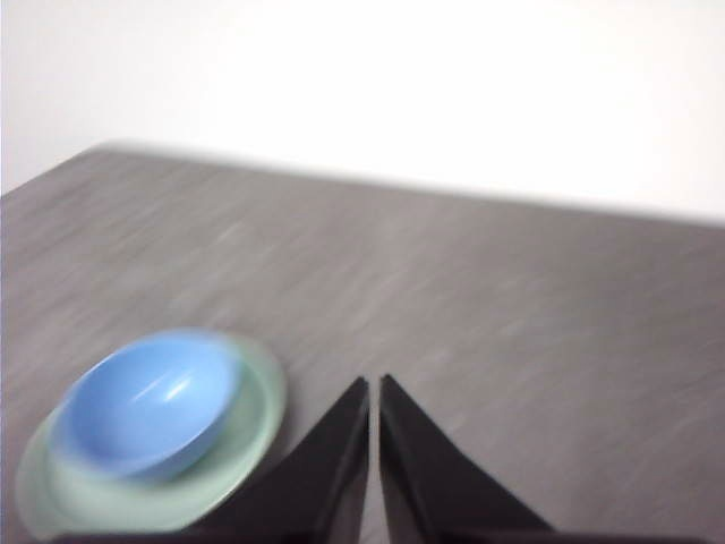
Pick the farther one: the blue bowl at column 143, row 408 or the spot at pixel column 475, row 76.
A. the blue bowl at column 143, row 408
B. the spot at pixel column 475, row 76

B

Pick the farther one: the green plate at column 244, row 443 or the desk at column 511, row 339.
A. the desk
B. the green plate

A

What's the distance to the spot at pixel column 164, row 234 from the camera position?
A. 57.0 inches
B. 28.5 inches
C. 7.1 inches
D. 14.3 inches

B

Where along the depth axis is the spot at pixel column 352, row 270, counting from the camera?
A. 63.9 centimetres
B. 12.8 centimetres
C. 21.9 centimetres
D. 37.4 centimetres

A

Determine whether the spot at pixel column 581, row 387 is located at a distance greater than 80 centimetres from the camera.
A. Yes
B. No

B

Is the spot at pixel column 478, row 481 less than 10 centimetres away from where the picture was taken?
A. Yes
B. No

A

